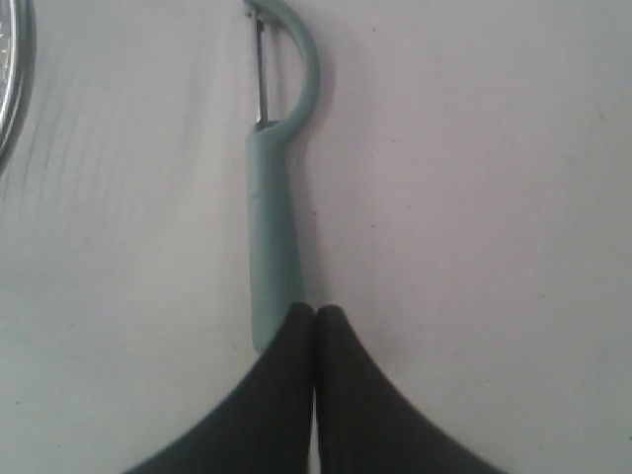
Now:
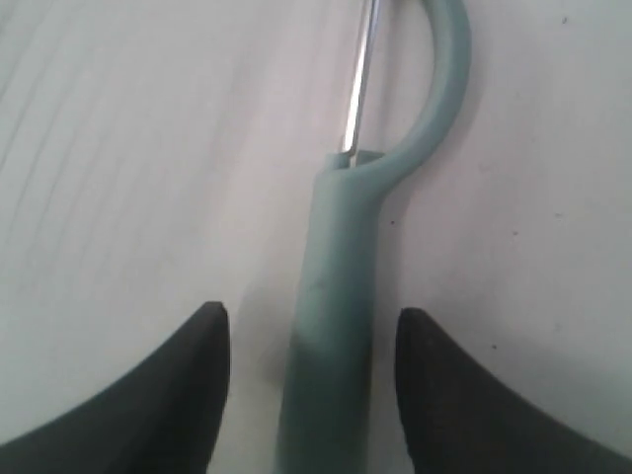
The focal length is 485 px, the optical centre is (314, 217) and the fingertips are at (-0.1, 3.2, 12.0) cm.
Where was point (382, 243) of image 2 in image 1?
[294, 174]
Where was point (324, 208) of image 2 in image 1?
[253, 154]
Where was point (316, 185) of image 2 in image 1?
[246, 144]
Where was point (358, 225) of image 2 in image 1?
[274, 160]
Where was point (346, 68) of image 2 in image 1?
[251, 78]
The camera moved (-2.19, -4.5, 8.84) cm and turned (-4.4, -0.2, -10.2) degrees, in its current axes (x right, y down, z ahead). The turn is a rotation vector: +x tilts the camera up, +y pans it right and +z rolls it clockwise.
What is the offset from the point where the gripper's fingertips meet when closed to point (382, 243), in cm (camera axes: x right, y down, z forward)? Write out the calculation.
Same point in image 1: (294, 174)
Lens distortion: small
Without the rotation = (294, 174) rotated by (4.4, 0.2, 10.2) degrees = (307, 134)
Parallax in y = 134 - 243 = -109 px
Pixels from centre = 134 - 217 = -83 px
Depth = (focal length · move down - pixels from centre · move ahead) / parallax = (485 · (-4.5) - (-83) · 8.84) / (-109) = (-2182.5 - (-733.72)) / (-109) = -1448.78 / (-109) = 13.3 cm
Right of the camera = (x - centre x) · depth / focal length = (382 - 314) · 13.3 / 485 = 1.9 cm
Down from the camera = (y - centre y) · depth / focal length = (243 - 217) · 13.3 / 485 = 0.7 cm
Offset = (right, down, depth) - fingertips = (1.9, 0.7, 13.3) - (-0.1, 3.2, 12.0) = (2.0, -2.5, 1.3) cm
If I closed now, would that point be between the fingertips? no
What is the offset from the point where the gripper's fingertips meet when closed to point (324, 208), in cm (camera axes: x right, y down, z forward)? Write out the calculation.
Same point in image 1: (253, 154)
Lens distortion: small
Without the rotation = (253, 154) rotated by (4.4, 0.2, 10.2) degrees = (269, 106)
Parallax in y = 106 - 208 = -102 px
Pixels from centre = 106 - 217 = -111 px
Depth = (focal length · move down - pixels from centre · move ahead) / parallax = (485 · (-4.5) - (-111) · 8.84) / (-102) = (-2182.5 - (-981.24)) / (-102) = -1201.26 / (-102) = 11.8 cm
Right of the camera = (x - centre x) · depth / focal length = (324 - 314) · 11.8 / 485 = 0.2 cm
Down from the camera = (y - centre y) · depth / focal length = (208 - 217) · 11.8 / 485 = -0.2 cm
Offset = (right, down, depth) - fingertips = (0.2, -0.2, 11.8) - (-0.1, 3.2, 12.0) = (0.3, -3.4, -0.2) cm
If I closed now, would that point be between the fingertips? no
